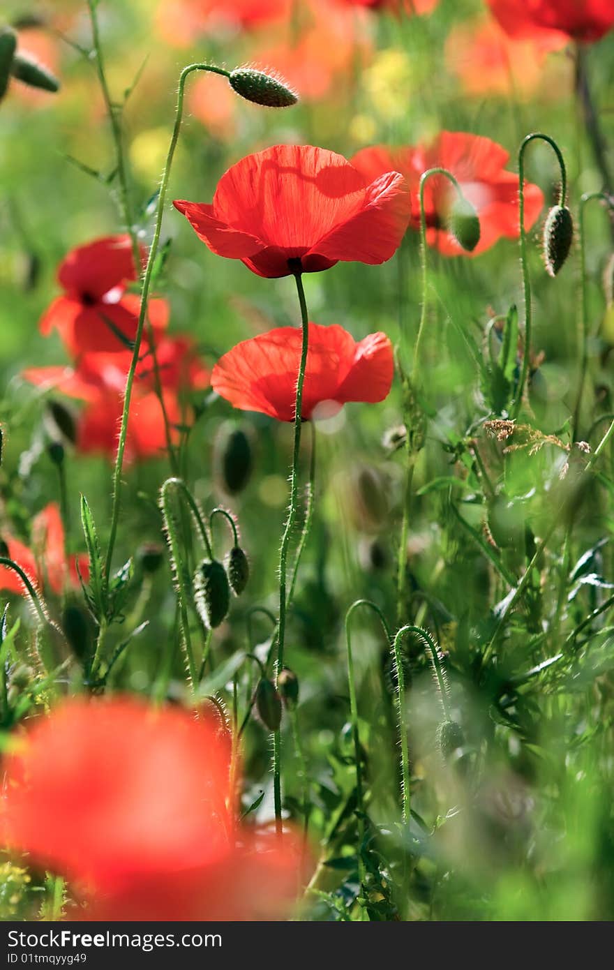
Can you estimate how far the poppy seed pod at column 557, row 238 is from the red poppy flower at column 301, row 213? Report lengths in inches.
4 inches.
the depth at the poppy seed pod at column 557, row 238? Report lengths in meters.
0.56 meters.
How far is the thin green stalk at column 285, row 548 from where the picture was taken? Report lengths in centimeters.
51 centimeters.
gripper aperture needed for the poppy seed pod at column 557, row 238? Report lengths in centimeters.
1 centimeter.
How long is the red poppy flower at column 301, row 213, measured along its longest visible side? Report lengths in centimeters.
7 centimeters.
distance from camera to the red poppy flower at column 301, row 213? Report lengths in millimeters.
510 millimeters.
